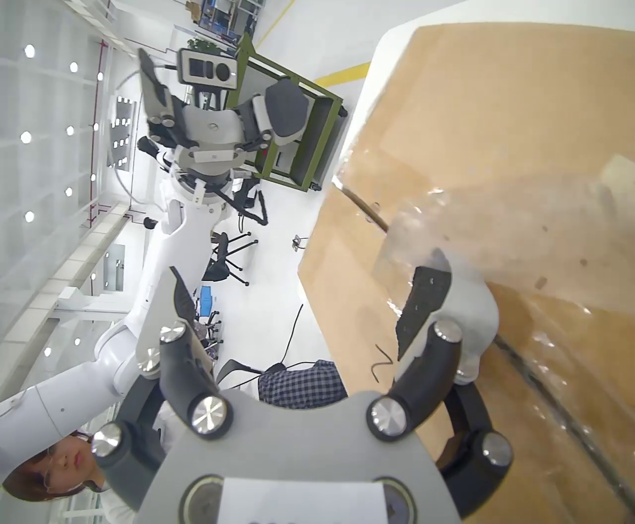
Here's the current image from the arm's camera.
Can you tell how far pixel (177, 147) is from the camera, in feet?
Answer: 0.8 feet.
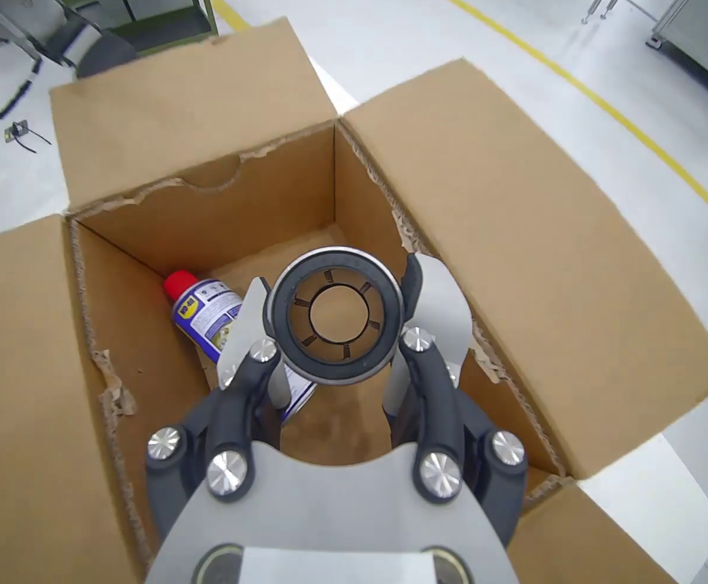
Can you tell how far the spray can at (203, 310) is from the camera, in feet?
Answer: 0.9 feet.
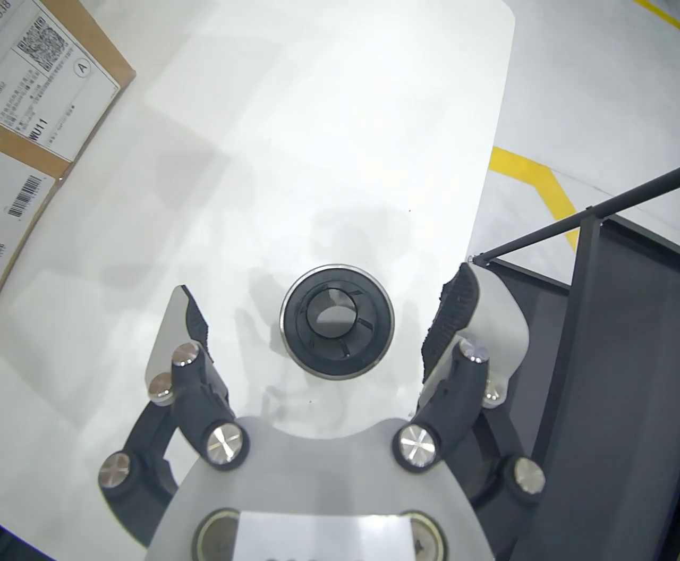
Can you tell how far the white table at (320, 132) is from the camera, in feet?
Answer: 0.7 feet.
